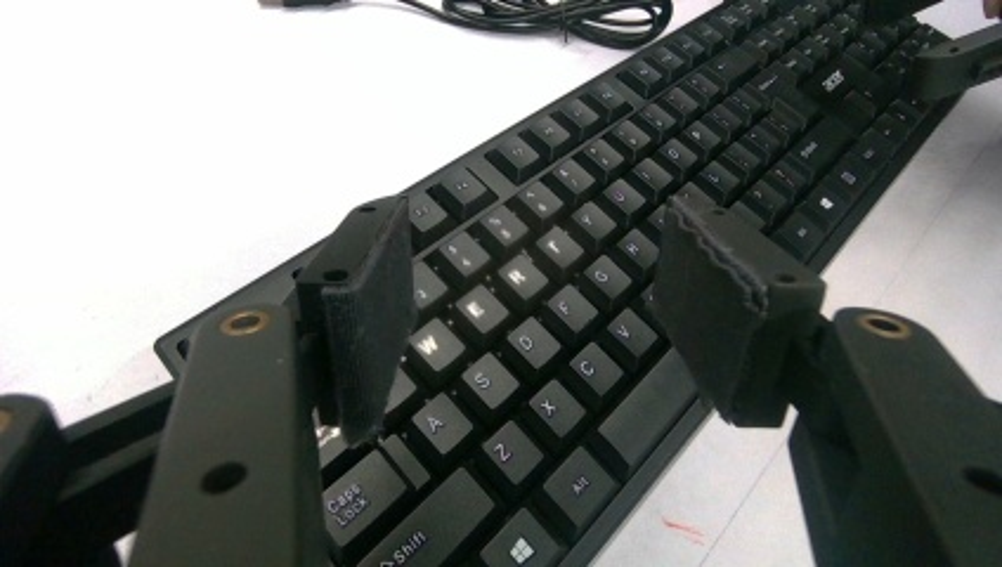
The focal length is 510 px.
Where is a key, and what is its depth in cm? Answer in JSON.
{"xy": [662, 395], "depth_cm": 16.1}
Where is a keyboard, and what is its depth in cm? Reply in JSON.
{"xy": [752, 119], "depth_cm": 23.6}
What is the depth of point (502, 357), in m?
0.16
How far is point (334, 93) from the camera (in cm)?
23.0
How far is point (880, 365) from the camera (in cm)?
6.6
